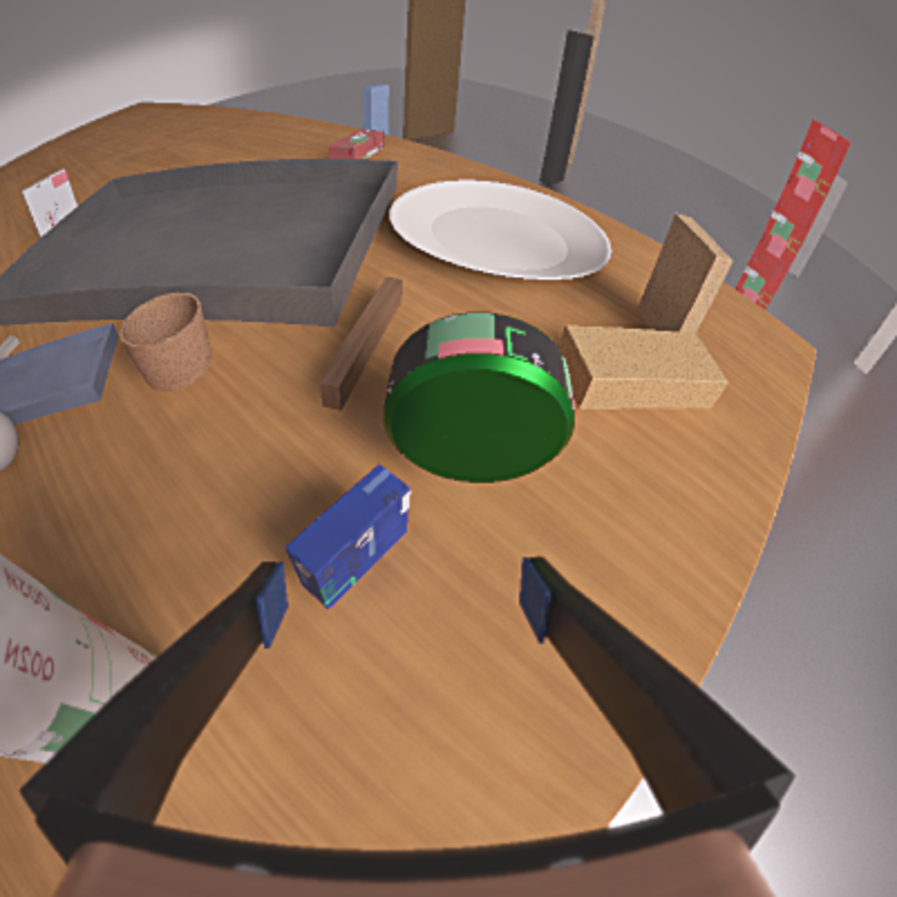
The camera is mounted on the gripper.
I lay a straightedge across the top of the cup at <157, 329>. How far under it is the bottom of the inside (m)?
0.038 meters
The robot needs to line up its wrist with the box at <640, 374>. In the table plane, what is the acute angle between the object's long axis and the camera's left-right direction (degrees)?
9°
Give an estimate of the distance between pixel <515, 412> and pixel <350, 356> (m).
0.113 meters
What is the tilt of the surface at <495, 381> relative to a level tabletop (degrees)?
89°
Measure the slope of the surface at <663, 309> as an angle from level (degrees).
90°
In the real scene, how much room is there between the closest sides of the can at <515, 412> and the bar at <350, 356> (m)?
0.035 meters
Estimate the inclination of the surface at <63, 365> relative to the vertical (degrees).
90°
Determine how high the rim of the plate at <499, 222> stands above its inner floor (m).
0.015 meters
